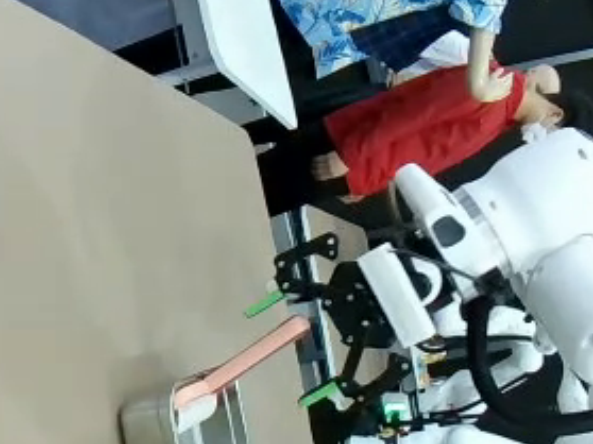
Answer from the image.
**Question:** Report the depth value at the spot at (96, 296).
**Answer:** Maybe 646 mm.

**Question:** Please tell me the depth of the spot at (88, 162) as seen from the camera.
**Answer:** About 689 mm from the camera.

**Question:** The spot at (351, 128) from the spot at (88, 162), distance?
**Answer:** Roughly 1688 mm.

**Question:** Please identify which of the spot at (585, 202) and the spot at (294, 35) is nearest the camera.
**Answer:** The spot at (585, 202) is closer to the camera.

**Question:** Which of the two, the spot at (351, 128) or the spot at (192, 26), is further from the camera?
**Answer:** The spot at (351, 128) is further.

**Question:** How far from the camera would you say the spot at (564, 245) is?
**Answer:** It's 618 mm away.

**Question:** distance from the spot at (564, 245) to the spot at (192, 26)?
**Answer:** It's about 850 mm.

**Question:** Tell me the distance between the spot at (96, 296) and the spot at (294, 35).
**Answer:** About 1627 mm apart.

